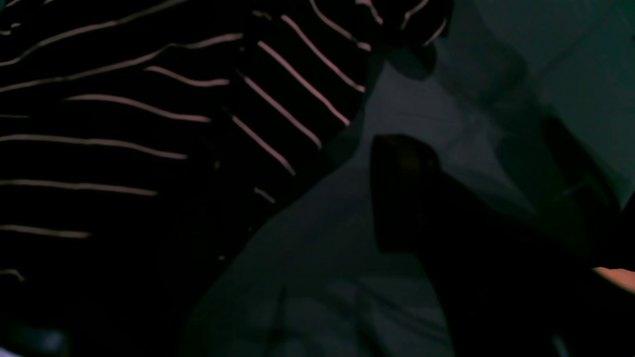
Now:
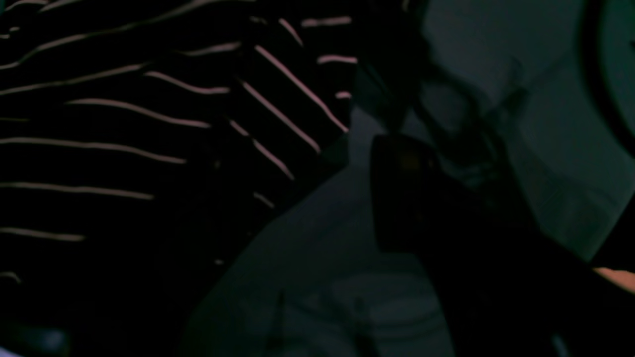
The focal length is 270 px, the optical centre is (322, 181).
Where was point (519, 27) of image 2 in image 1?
[525, 18]
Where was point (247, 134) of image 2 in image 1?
[248, 129]
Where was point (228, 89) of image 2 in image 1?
[227, 81]
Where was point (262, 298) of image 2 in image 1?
[263, 294]
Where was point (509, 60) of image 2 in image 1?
[514, 53]
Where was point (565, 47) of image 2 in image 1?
[572, 40]
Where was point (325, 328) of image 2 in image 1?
[327, 324]
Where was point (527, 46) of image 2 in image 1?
[533, 38]
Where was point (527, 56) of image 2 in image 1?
[533, 48]
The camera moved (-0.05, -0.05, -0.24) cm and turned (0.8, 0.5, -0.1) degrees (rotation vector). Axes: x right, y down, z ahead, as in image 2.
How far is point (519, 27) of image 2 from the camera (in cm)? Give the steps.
Same point in image 1: (525, 18)
Lens distortion: small
Corrected for the turn = (525, 18) rotated by (-0.8, -0.5, 0.1) degrees = (520, 24)
Disparity in y = 24 - 27 = -3 px, too small to triangulate
Depth by eye ≈ 26.6 cm
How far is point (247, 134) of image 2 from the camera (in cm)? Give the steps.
Same point in image 1: (248, 129)
Lens distortion: small
Corrected for the turn = (248, 129) rotated by (-0.8, -0.5, 0.1) degrees = (246, 133)
Disparity in x = 246 - 247 = -1 px, too small to triangulate
Depth by eye ≈ 20.4 cm
